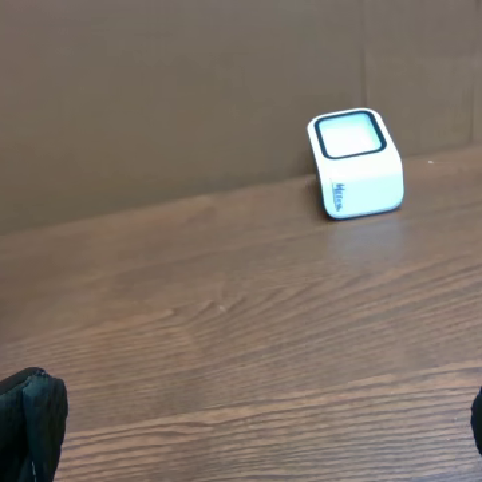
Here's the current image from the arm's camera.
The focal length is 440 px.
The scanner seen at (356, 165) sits 40.7 cm from the gripper's fingertips.
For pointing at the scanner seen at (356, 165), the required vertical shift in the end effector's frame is down.
